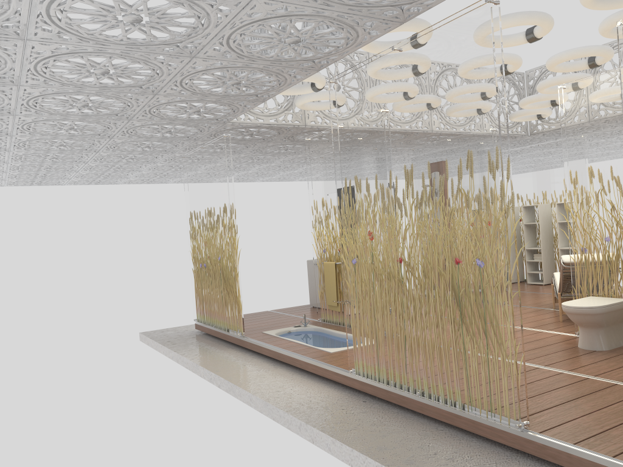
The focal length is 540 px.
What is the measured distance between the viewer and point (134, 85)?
514 centimetres

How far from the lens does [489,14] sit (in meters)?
3.21

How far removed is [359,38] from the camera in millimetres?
4305

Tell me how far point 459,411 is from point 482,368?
0.42 m

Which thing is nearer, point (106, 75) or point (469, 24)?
point (469, 24)

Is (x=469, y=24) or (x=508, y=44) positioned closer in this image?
(x=469, y=24)

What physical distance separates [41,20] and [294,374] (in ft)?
12.5

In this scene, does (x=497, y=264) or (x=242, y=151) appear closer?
(x=497, y=264)

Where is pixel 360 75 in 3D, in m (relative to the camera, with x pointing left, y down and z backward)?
(-0.39, -1.28, -4.34)

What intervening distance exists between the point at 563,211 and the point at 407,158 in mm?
6773

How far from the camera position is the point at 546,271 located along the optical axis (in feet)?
32.2

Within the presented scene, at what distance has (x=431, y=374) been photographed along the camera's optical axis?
152 inches

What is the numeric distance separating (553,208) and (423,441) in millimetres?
7538

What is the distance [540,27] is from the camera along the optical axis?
507 cm

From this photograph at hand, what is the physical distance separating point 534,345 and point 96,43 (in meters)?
4.74

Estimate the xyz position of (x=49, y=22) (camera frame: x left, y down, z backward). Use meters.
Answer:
(1.73, -1.40, -3.57)

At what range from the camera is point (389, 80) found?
13.2ft

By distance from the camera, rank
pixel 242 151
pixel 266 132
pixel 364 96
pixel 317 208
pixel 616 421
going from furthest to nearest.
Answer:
pixel 242 151 → pixel 266 132 → pixel 317 208 → pixel 364 96 → pixel 616 421

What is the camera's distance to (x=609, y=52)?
19.7ft

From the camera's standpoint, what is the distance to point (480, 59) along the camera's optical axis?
329cm

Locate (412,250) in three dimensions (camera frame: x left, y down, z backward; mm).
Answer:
(-735, 122, -3938)

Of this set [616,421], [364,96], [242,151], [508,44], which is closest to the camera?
[616,421]

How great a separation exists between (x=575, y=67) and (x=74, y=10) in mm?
5652
